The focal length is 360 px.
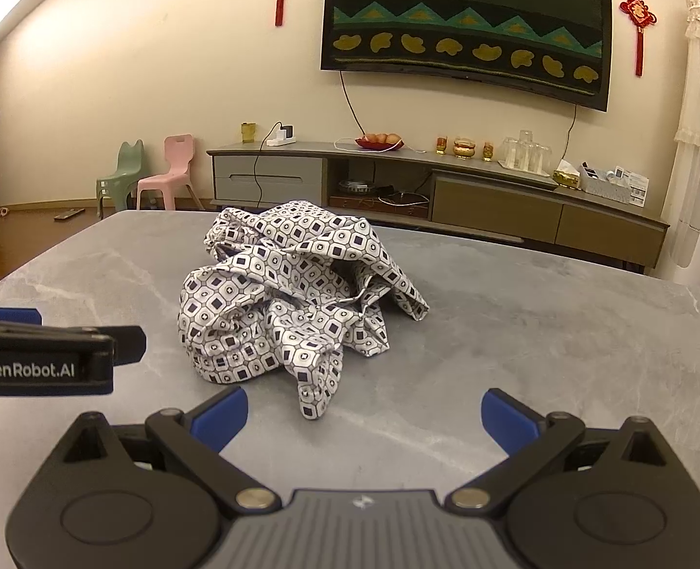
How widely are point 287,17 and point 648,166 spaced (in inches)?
85.94

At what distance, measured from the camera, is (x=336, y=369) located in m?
0.243

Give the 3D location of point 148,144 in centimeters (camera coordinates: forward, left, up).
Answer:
(214.6, 141.6, 100.7)

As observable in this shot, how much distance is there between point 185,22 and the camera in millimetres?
1696

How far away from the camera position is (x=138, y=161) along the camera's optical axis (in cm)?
214.5

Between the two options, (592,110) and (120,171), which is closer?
(592,110)

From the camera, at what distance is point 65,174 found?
7.883 ft

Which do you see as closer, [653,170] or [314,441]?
[314,441]

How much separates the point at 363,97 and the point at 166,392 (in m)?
1.890

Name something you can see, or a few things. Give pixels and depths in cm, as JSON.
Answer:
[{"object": "cabinet", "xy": [484, 191], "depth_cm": 153.7}]

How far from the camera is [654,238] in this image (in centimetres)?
135.5

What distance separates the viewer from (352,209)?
175.3 centimetres

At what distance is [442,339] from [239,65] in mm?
2137

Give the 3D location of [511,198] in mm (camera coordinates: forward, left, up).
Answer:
(1514, -726, 403)

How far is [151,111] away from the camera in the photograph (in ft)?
6.666

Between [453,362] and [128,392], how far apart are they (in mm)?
268

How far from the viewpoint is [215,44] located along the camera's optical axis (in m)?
1.754

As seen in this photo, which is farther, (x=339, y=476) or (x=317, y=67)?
(x=317, y=67)
